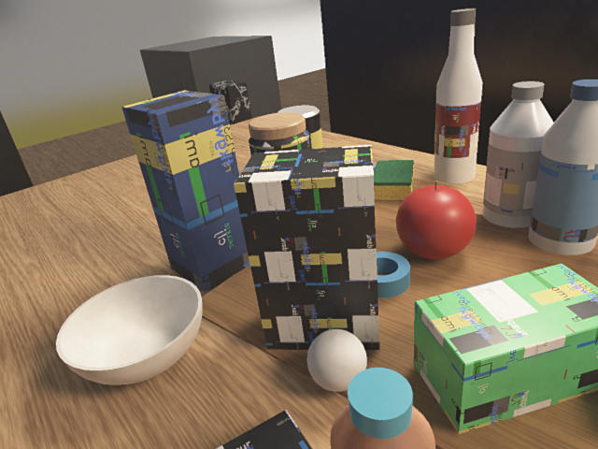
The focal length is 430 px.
[INFO] nearest pick (the bottle seen at (458, 105), the box seen at (508, 345)): The box.
[INFO] Distance (the bowl seen at (132, 330), the surface at (471, 18)): 55 cm.
[INFO] proximity winner the surface at (351, 309) vs the surface at (198, 193): The surface at (351, 309).
[INFO] the bowl seen at (132, 330) distance from viewpoint: 42 cm.
[INFO] the surface at (327, 137) camera depth: 91 cm.
